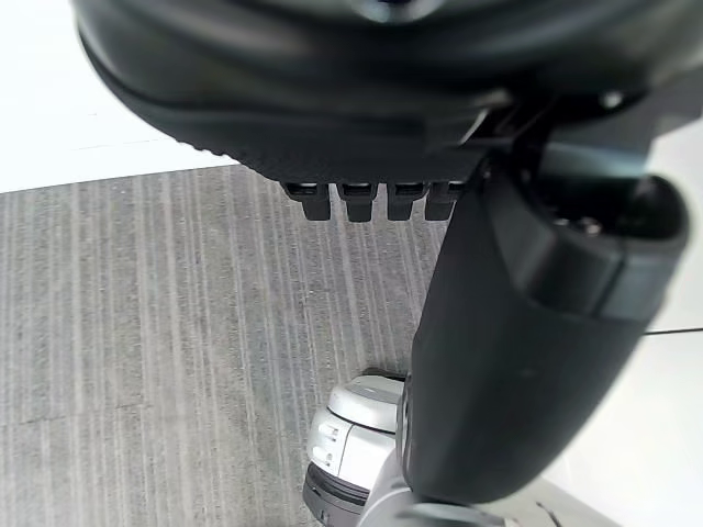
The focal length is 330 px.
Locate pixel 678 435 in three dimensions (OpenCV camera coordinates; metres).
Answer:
(0.323, 0.161, 0.333)

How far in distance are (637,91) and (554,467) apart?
2.230 feet

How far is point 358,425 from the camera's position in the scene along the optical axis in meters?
0.332

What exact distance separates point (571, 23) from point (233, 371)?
661 millimetres

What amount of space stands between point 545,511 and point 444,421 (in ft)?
0.358

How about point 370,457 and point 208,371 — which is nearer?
point 370,457

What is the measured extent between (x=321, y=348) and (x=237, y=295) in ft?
0.629

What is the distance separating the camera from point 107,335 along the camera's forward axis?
614 millimetres

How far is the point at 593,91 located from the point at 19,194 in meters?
0.968

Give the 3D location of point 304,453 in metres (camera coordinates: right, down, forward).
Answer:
(-0.110, 0.312, 0.586)

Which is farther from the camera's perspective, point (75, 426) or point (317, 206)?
point (75, 426)

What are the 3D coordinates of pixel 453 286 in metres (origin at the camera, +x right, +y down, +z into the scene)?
(0.016, 0.001, 0.061)

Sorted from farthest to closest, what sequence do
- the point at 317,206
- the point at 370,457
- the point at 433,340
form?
1. the point at 370,457
2. the point at 317,206
3. the point at 433,340

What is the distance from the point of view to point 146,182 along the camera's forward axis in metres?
0.667

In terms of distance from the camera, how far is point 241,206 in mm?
669

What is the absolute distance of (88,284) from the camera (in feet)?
2.057

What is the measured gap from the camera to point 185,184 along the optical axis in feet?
2.203

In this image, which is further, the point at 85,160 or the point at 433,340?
the point at 85,160

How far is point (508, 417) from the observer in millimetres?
62

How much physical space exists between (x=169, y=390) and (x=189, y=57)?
68.6cm

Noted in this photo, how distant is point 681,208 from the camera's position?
0.046 meters

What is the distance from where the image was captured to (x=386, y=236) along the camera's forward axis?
0.675 metres

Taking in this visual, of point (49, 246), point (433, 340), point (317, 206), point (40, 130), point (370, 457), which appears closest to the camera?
point (433, 340)
